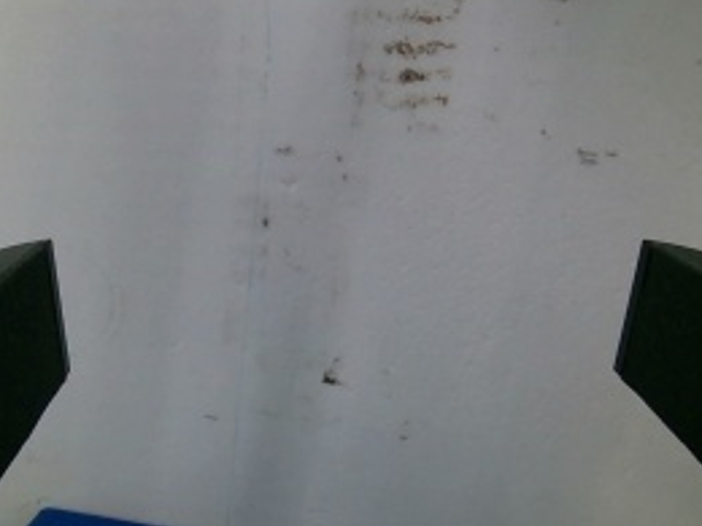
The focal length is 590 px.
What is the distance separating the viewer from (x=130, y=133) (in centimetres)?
24.3

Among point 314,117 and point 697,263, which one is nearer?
point 697,263

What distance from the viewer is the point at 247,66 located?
24.1cm

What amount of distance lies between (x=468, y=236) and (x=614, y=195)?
0.062 metres

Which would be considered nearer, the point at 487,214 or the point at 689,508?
the point at 487,214

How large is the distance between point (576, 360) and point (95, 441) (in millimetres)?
220

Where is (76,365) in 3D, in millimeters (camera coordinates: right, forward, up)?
(-126, 259, -47)

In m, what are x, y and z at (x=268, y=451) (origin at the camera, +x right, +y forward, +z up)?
(-0.038, 0.268, -0.087)

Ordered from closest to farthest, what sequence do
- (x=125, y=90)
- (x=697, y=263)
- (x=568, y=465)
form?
1. (x=697, y=263)
2. (x=125, y=90)
3. (x=568, y=465)

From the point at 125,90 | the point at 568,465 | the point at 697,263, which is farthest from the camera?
the point at 568,465

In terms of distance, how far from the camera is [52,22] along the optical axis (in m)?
0.235

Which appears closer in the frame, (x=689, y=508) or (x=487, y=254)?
(x=487, y=254)

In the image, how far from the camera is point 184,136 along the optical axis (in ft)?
0.801

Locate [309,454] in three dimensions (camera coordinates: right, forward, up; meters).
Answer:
(-0.020, 0.269, -0.087)

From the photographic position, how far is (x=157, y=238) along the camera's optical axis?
0.251 m

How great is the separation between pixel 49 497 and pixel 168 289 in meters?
0.120

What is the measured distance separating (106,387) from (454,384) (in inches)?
6.21

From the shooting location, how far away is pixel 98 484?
0.881ft

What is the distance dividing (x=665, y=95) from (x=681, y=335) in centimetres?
19.3

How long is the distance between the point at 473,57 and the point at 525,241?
7.9 centimetres

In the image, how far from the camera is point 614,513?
278mm

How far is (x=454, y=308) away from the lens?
10.26 inches

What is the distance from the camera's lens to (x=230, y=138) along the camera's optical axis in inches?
9.65
